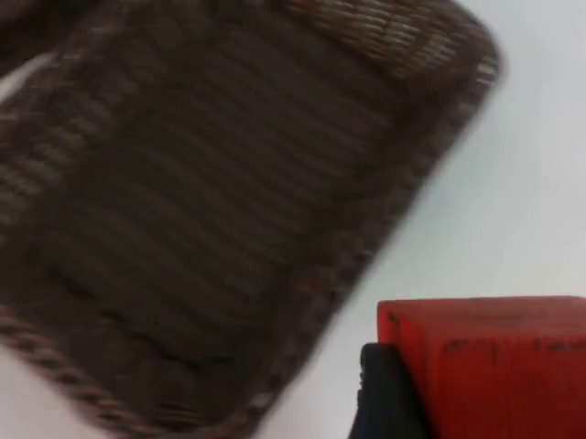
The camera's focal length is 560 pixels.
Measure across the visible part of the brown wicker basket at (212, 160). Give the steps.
Actual span ≈ 18.7 cm
Opposite edges: (52, 61), (360, 271)
Span in the image = √((360 - 52)² + (271 - 61)²) = 373 px
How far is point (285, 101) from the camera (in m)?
0.34
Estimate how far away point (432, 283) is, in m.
0.32
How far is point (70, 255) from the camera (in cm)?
30.0
